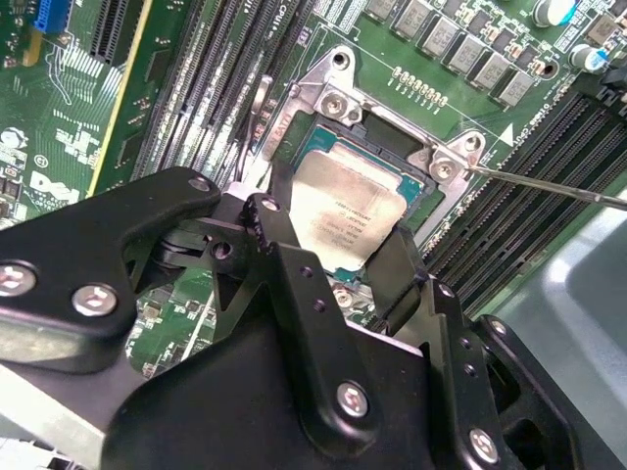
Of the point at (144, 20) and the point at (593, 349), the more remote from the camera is the point at (593, 349).
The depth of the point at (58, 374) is 5.8 cm.
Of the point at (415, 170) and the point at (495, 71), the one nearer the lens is the point at (495, 71).
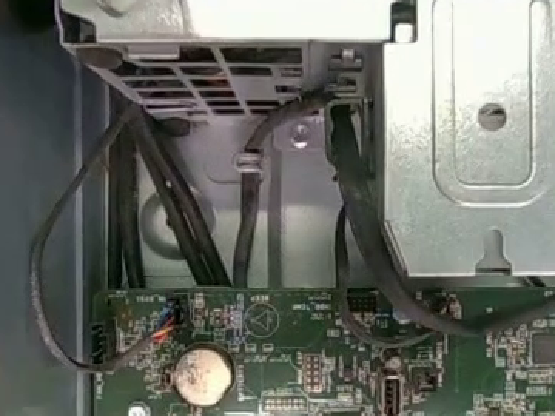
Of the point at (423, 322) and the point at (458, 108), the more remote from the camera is the point at (423, 322).
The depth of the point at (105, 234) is 24.1 cm.
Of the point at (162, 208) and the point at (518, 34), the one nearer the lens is the point at (518, 34).
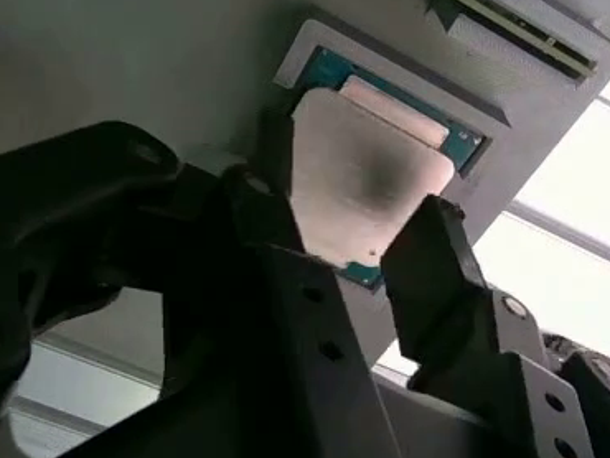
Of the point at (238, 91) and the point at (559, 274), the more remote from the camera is the point at (559, 274).
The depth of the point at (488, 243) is 19.8 cm.
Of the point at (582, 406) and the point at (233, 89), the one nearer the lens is the point at (582, 406).
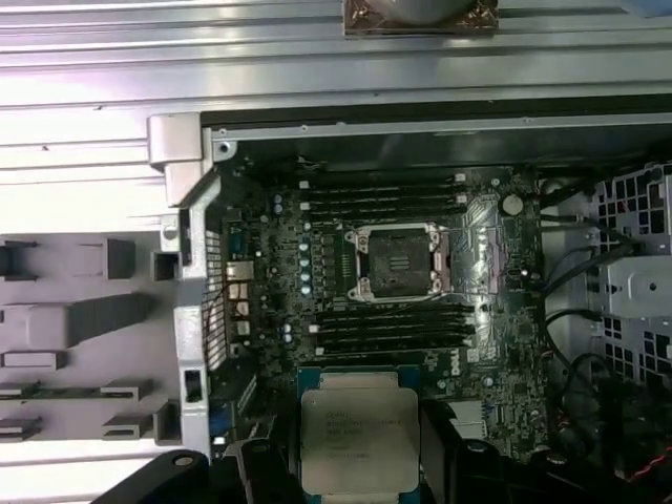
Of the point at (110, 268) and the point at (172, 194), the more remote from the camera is the point at (110, 268).
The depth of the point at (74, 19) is 42.6 cm.
